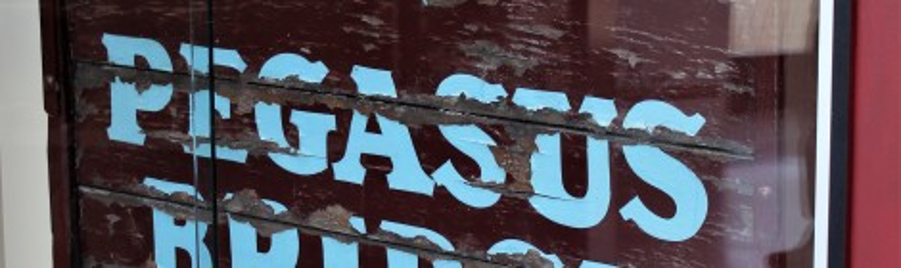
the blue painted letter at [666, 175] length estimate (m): 0.2
